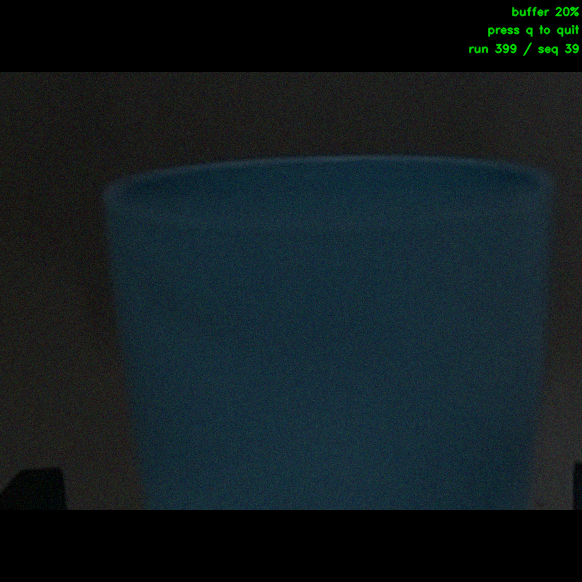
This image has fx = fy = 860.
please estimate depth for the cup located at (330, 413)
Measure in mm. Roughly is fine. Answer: 135
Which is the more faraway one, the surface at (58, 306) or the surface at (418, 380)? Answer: surface at (58, 306)
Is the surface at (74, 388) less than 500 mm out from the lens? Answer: Yes
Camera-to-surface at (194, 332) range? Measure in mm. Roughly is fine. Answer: 139
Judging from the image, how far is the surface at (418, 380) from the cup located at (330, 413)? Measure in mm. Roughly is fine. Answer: 15
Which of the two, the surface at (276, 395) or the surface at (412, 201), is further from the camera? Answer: surface at (412, 201)
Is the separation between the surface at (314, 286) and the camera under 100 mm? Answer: No
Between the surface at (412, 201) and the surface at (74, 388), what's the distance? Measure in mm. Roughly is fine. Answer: 90
